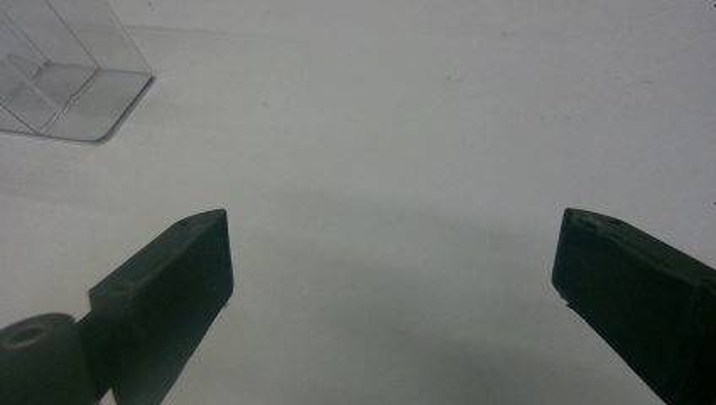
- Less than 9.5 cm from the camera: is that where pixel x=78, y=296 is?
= No
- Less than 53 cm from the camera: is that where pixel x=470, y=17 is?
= Yes
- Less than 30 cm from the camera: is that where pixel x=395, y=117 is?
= Yes
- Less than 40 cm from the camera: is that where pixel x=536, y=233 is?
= Yes
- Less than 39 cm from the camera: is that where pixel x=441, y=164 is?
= Yes
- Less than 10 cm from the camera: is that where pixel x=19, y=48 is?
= No
